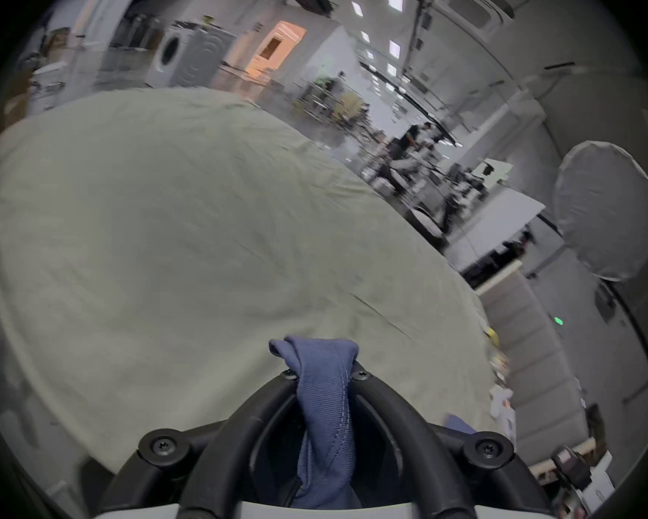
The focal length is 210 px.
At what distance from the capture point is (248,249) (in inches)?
11.66

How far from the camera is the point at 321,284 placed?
0.344m

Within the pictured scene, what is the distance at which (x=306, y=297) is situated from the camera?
30.7 cm

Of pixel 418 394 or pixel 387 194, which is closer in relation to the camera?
pixel 418 394

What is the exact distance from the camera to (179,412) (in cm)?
12.5

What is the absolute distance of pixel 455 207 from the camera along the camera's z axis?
2367mm

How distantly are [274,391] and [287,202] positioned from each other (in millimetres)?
405

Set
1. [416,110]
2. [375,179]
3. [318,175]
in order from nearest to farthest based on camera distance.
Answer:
[318,175]
[375,179]
[416,110]

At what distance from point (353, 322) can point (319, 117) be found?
213.07 inches

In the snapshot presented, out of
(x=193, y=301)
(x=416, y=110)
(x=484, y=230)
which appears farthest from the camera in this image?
(x=416, y=110)

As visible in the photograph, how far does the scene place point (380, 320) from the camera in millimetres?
383

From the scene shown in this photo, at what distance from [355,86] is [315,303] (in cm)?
714.0

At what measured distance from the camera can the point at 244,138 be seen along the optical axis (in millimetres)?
521

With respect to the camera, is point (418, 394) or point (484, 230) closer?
point (418, 394)

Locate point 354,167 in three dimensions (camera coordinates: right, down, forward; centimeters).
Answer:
(53.1, -161.7, 350.5)

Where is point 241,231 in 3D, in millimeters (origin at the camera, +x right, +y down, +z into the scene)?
(-125, -43, 309)

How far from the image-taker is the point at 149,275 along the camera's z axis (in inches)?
7.19

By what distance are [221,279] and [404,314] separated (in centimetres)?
38.5

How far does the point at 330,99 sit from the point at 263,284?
607.4cm

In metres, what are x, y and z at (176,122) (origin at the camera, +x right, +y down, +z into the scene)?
(-0.371, -0.350, 0.384)

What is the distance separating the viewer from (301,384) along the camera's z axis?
0.079 meters

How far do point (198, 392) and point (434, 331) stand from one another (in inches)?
21.58

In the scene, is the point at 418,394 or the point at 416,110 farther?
the point at 416,110
